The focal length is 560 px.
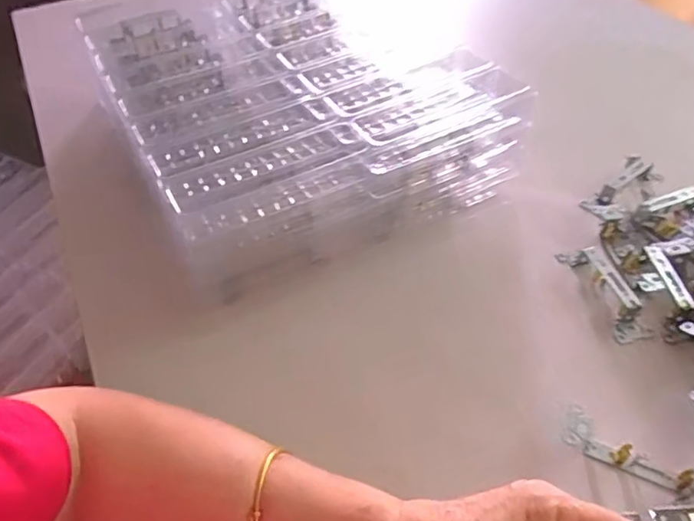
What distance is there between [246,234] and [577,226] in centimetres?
34.0

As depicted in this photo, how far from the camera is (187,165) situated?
509 millimetres

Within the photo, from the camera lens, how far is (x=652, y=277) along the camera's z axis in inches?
19.33

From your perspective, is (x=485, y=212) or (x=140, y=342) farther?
(x=485, y=212)

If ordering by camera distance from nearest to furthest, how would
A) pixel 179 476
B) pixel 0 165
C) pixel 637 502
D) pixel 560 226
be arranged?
pixel 179 476 < pixel 637 502 < pixel 560 226 < pixel 0 165

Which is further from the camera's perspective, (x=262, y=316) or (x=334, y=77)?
(x=334, y=77)

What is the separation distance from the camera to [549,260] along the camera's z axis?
538 mm

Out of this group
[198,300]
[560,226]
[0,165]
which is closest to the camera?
[198,300]

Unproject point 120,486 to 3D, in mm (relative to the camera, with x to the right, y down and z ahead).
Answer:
(-133, 132, 317)

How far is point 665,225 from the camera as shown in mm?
549

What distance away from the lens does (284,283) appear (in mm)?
487

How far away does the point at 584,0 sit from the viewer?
91.6cm

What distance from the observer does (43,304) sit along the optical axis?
733mm

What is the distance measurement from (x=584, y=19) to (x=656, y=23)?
124 mm

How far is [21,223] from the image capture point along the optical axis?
825 millimetres

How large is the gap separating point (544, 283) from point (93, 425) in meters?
0.39

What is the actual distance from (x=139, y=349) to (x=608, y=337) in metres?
0.40

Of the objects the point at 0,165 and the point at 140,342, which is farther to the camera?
the point at 0,165

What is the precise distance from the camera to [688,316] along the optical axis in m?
0.47

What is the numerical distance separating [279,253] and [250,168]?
8.0 centimetres

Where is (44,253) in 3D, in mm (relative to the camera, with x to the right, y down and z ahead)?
(-439, -11, 786)

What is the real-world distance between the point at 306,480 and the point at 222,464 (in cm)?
5.0

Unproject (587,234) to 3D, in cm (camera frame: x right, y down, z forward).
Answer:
(23.8, -2.5, 56.7)
